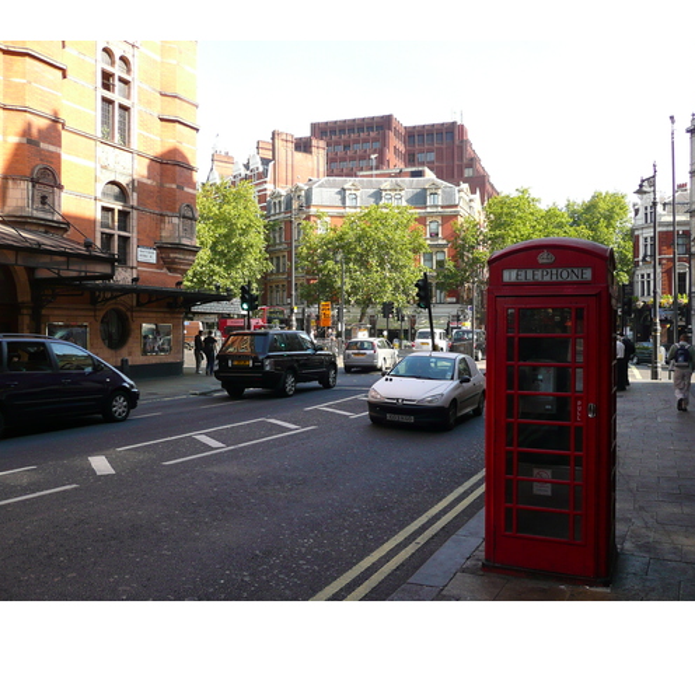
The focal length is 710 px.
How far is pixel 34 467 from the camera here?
31.6 ft

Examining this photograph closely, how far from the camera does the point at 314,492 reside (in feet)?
26.9

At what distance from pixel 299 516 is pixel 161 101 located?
24745 millimetres

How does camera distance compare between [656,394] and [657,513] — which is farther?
[656,394]

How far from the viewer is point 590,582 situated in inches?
200

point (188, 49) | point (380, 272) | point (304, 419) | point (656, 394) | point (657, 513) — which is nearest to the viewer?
point (657, 513)

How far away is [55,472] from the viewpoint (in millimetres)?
9238

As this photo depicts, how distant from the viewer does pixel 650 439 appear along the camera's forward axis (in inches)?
462

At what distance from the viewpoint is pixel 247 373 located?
729 inches

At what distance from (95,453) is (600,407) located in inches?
317

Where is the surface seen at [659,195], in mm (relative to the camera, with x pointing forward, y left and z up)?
(64733, -29204, 14230)

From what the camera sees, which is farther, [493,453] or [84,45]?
[84,45]

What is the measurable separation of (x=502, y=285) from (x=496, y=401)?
2.89ft

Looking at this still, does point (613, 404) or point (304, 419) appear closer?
point (613, 404)

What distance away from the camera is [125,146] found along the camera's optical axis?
1038 inches

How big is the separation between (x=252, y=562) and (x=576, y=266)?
341cm

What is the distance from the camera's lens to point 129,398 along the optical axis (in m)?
14.6

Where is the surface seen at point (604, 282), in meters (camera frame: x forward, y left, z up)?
(4.93, -1.82, 0.46)

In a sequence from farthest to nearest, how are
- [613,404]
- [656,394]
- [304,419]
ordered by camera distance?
[656,394] → [304,419] → [613,404]

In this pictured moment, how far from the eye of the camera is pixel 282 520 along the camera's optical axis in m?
7.01

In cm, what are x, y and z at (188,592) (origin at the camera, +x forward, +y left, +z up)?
(510, 112, -173)

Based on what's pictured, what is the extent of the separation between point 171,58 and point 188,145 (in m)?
3.39

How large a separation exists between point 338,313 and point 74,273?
160 feet
